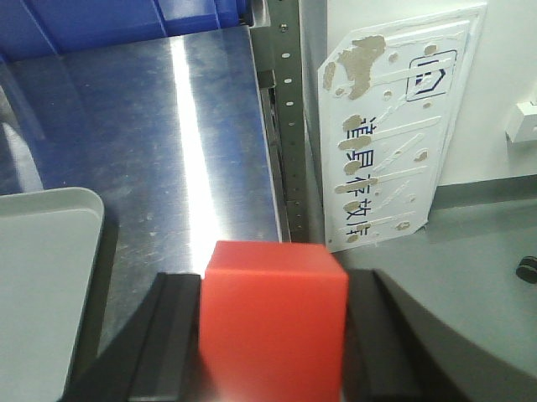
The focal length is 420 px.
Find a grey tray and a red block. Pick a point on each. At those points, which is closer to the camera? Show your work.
Grey tray: at (49, 228), depth ~ 33.0 cm
Red block: at (273, 307), depth ~ 9.0 cm
Comparison: 9.0 < 33.0
Answer: red block
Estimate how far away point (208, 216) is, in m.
0.327
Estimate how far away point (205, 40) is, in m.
0.496
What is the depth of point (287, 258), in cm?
10.1
